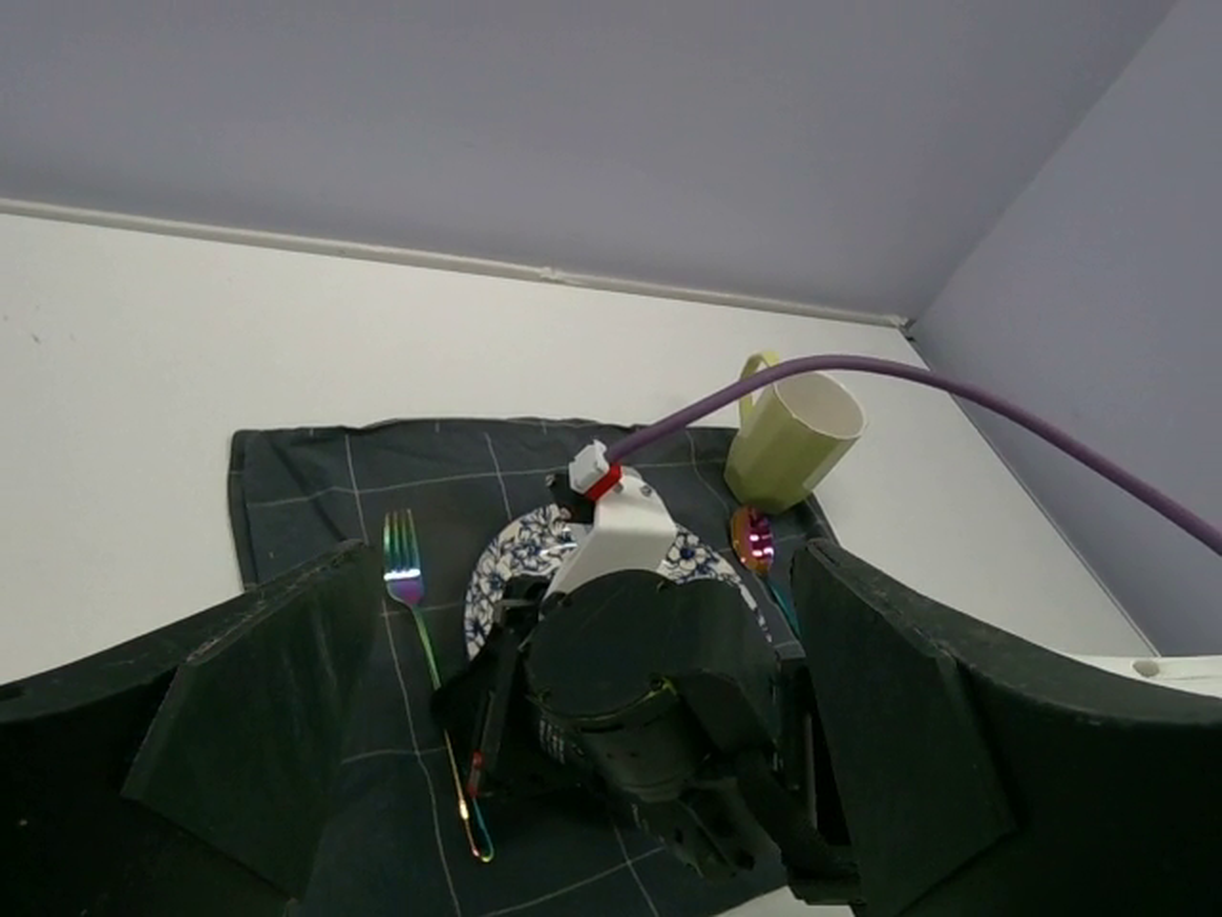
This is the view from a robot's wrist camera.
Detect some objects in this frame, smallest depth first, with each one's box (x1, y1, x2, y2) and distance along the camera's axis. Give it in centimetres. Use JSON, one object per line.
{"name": "dark checkered cloth", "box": [229, 420, 829, 917], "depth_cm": 36.6}
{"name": "iridescent fork", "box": [384, 510, 495, 864], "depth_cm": 46.1}
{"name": "light green mug", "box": [726, 352, 867, 514], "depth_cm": 55.9}
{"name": "iridescent spoon", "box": [729, 506, 800, 636], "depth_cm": 58.8}

